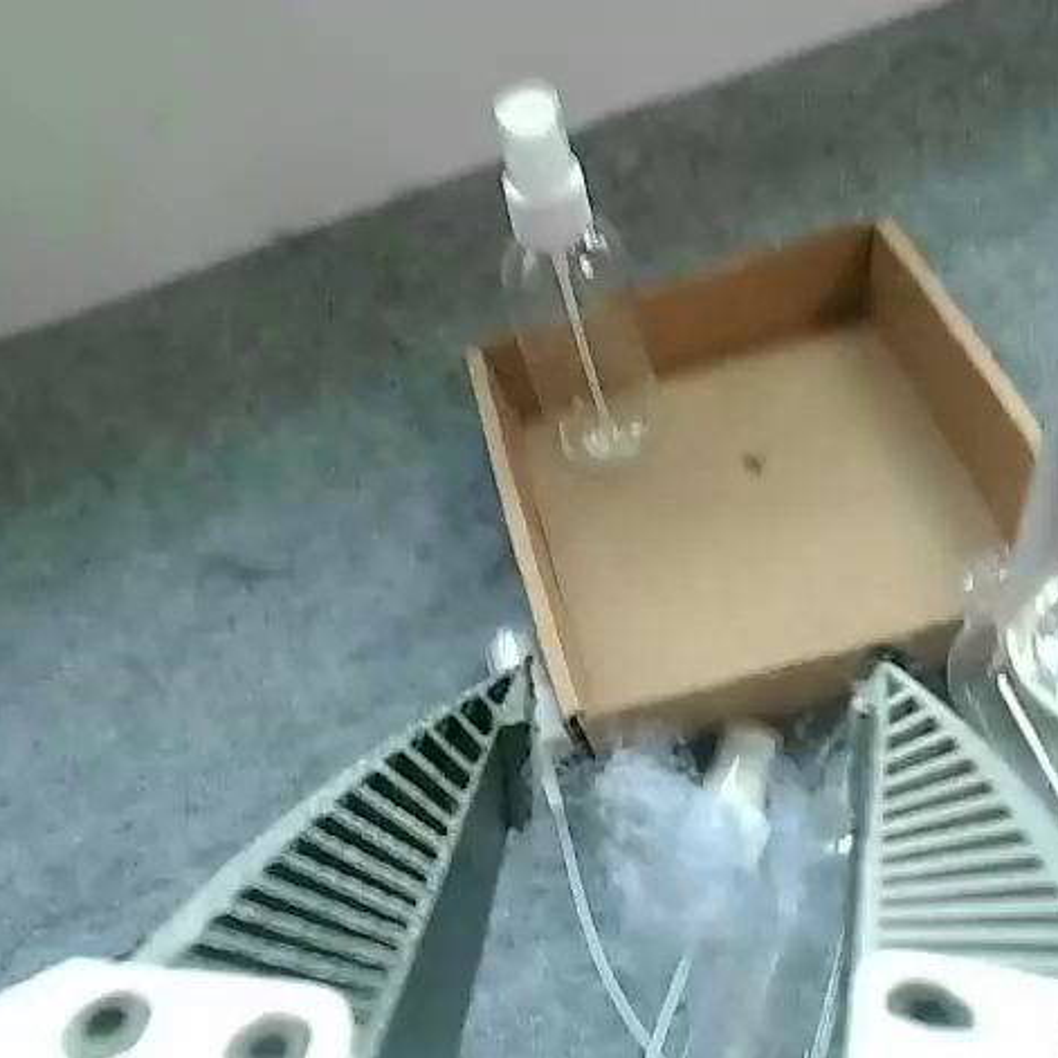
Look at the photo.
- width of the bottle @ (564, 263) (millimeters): 36
